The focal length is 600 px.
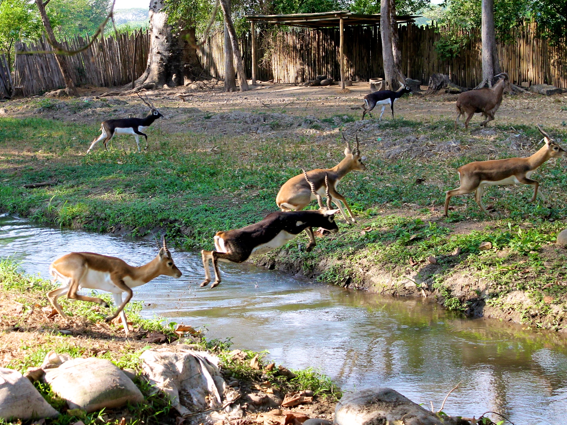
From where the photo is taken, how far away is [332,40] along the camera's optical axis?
85.1 feet

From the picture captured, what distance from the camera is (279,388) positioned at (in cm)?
471

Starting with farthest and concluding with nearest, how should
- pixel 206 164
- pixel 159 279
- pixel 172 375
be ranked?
pixel 206 164 → pixel 159 279 → pixel 172 375

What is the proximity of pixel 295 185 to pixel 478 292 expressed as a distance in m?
2.54

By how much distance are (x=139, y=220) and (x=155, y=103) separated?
11887 millimetres

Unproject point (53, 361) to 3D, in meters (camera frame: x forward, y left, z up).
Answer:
(4.24, 1.64, -1.06)

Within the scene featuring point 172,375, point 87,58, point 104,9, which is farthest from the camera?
point 104,9

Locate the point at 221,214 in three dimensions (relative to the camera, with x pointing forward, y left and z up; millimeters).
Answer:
(9767, 1018, -37)

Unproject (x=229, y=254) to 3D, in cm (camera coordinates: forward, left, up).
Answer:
(594, 54, -42)

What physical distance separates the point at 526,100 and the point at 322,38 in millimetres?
10103

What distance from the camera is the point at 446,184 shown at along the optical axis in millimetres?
10223

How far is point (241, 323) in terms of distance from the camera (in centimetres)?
645

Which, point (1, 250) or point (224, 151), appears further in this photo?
point (224, 151)

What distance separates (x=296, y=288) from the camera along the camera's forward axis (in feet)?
25.3

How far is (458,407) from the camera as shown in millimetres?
4748

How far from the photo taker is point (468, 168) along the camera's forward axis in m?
8.53

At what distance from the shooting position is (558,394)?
4923 millimetres

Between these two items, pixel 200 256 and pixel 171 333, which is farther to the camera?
pixel 200 256

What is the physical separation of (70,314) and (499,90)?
1230cm

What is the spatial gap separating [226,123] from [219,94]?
21.3 ft

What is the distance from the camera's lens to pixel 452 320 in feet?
21.8

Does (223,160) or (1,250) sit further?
(223,160)

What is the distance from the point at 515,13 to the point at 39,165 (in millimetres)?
17600
